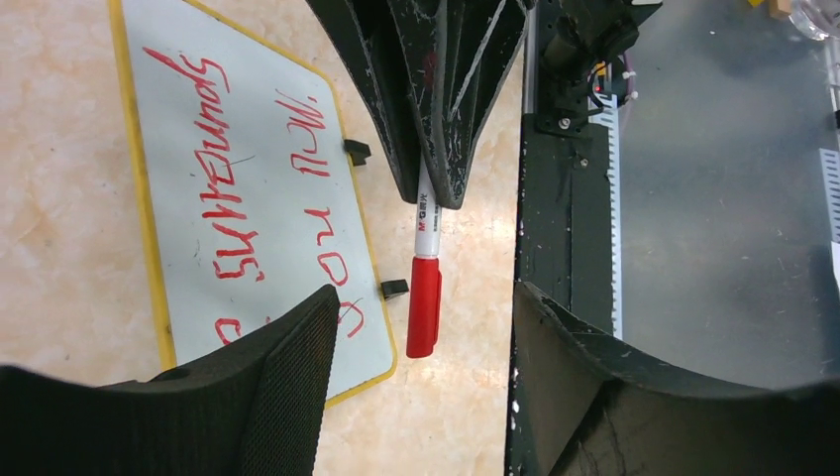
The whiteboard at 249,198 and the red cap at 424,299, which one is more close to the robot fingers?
the red cap
